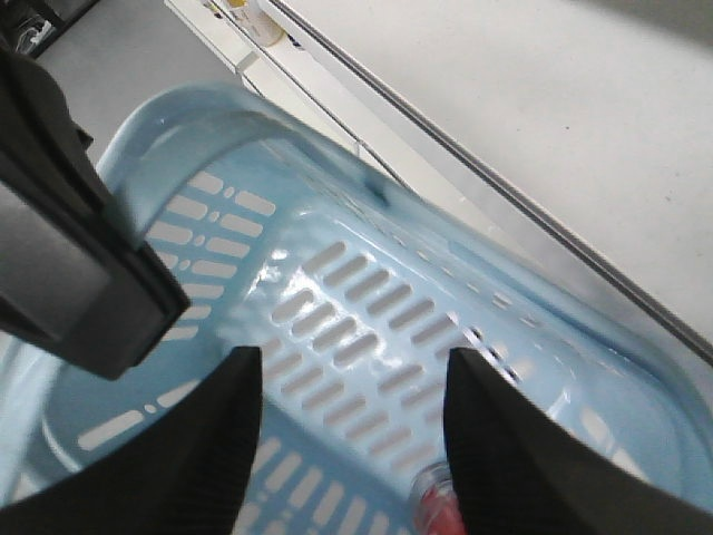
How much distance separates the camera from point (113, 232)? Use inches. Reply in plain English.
4.6 inches, roughly.

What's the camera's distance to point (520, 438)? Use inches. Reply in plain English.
3.2 inches.

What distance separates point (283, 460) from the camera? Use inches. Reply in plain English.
It's 13.8 inches away.

